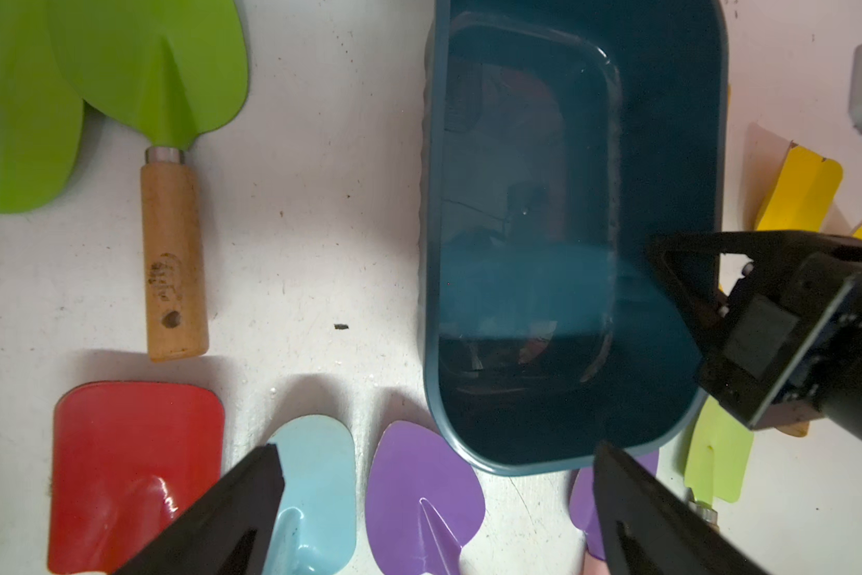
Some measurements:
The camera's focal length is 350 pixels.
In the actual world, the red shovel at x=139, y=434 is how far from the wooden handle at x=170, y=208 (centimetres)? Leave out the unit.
9.8

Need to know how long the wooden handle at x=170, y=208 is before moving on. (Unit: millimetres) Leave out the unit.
79

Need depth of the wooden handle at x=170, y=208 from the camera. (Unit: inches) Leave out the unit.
5.9

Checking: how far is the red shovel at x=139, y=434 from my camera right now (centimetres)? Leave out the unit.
15.9

